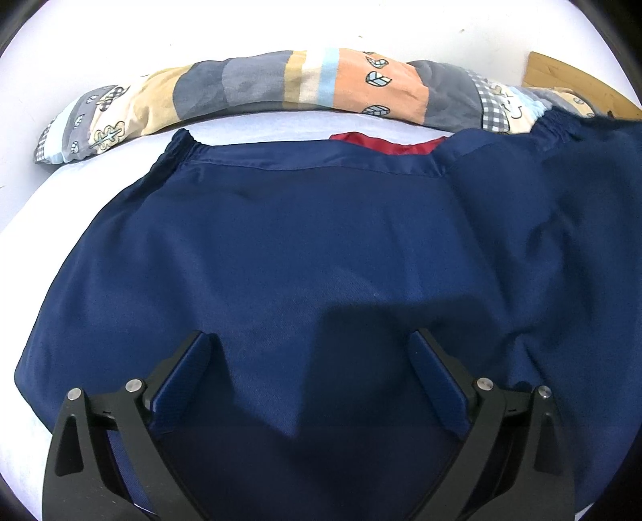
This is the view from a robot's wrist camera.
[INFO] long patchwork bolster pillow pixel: x=313, y=86
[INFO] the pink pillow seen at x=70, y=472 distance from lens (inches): no pink pillow in view
